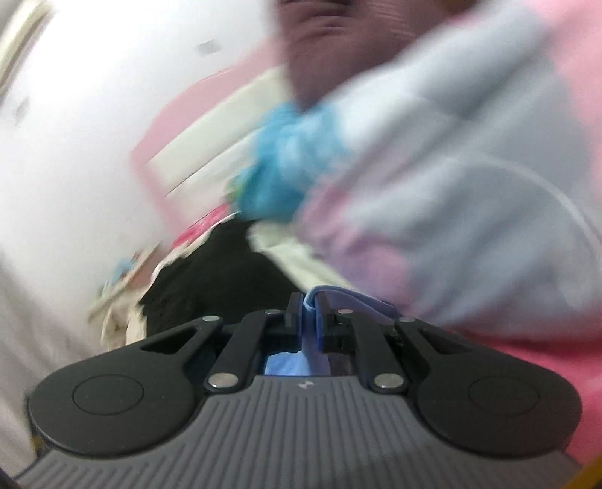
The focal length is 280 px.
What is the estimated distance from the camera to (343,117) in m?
0.215

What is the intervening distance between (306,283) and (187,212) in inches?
43.01

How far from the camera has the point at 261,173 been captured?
0.338m

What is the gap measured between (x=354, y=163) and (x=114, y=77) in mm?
1494

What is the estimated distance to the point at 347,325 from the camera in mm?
89

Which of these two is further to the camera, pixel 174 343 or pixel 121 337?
pixel 121 337

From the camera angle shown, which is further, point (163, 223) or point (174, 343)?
point (163, 223)

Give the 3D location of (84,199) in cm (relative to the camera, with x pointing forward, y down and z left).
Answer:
(127.9, -22.0, 131.7)

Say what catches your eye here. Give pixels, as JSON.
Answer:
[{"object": "blue T-shirt", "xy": [338, 296]}]

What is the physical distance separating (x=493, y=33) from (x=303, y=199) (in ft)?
0.758

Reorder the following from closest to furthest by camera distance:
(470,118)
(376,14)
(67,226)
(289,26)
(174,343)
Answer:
(174,343) → (470,118) → (376,14) → (289,26) → (67,226)

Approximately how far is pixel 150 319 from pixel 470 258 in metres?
0.455

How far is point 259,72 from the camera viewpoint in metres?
1.012

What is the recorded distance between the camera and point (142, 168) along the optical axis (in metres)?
1.201

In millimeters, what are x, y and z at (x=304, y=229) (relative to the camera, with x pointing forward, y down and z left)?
(309, -8, 2)

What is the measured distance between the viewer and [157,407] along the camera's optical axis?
0.043m

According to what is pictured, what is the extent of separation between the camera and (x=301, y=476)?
31 mm

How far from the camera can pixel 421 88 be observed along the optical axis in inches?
5.65
